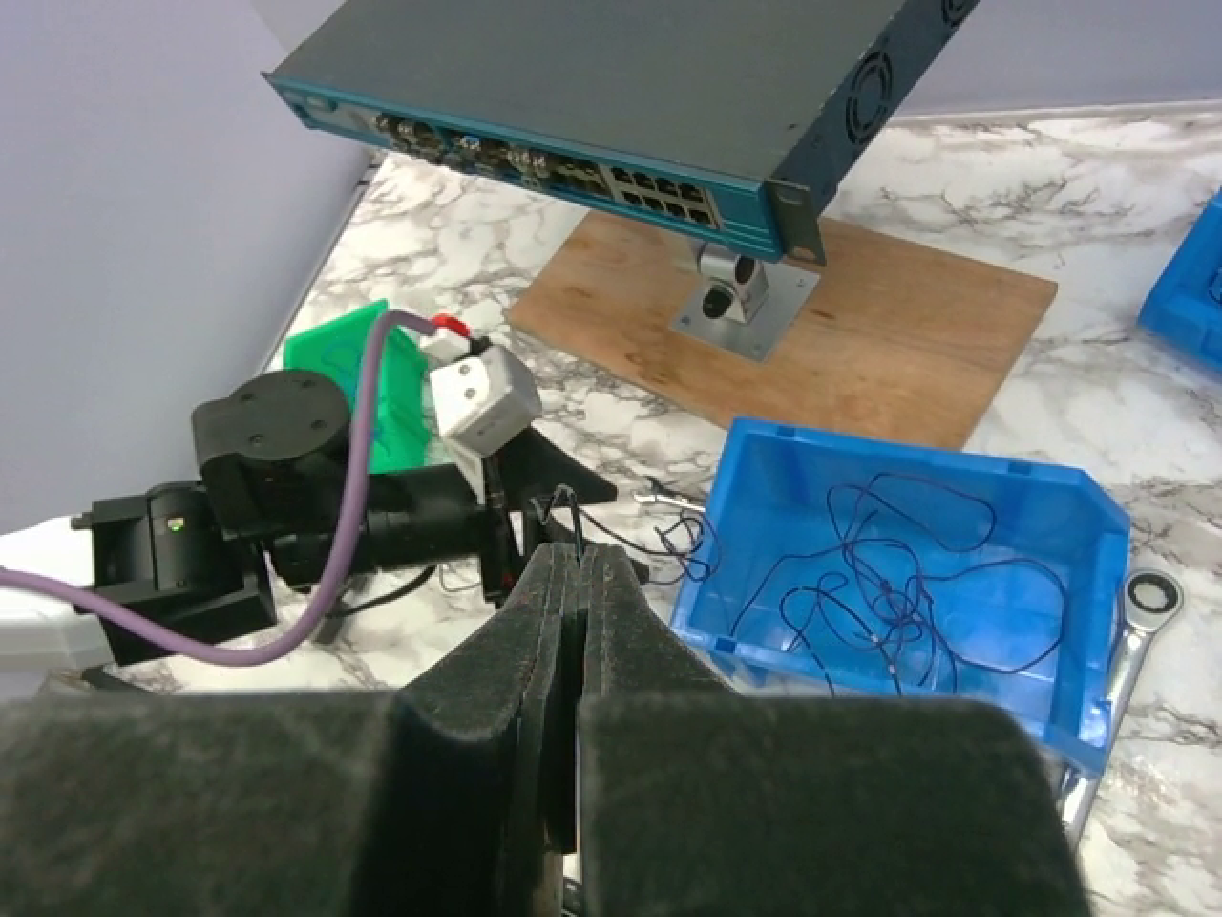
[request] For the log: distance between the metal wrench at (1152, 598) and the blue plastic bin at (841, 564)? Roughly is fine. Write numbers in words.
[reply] nineteen centimetres
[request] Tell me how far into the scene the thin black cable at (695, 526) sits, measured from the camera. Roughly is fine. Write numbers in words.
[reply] sixty centimetres
